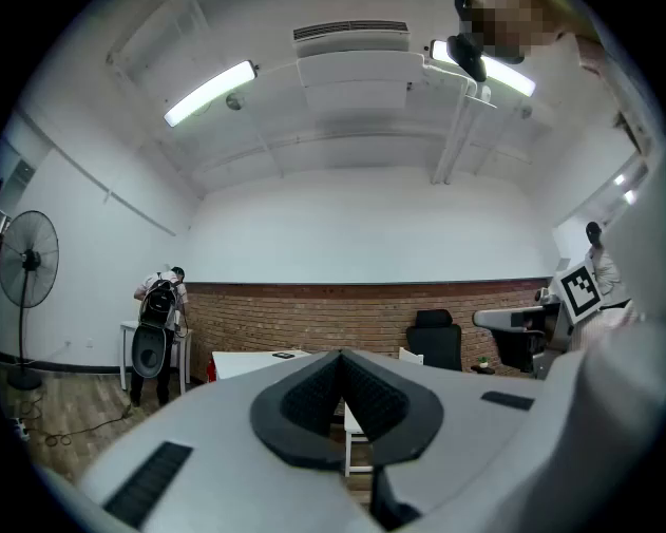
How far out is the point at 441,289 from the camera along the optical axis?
1477 millimetres

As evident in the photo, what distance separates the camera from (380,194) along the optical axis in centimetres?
180.8

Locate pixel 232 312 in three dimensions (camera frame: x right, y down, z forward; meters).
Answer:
(-1.243, 0.574, 1.750)

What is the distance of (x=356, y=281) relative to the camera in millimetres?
1518

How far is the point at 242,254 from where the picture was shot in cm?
182.8

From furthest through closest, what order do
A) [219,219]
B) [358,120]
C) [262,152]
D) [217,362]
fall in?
1. [219,219]
2. [262,152]
3. [358,120]
4. [217,362]

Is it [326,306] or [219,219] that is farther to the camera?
[219,219]

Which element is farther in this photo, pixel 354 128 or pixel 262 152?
pixel 262 152

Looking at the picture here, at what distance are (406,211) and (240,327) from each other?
238.0 centimetres

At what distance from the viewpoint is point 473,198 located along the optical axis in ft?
5.290

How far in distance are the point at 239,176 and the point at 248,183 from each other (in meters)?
0.196

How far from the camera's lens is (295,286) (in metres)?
1.744

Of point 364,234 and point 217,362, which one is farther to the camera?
point 364,234

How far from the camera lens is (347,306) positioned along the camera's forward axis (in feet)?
5.190

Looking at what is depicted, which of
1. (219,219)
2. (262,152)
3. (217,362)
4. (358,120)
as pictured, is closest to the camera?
(217,362)

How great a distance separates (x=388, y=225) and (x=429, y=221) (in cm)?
48.1

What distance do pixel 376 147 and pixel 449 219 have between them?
4.234 ft

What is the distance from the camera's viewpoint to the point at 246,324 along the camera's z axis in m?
1.675

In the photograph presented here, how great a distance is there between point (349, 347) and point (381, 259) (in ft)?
3.051

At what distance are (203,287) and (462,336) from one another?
10.898ft

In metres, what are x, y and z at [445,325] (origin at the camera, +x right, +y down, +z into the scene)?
(1.034, 0.545, 1.226)

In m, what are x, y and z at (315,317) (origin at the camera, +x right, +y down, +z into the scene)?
(-0.186, 0.524, 1.595)

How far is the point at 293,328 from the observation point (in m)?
1.585
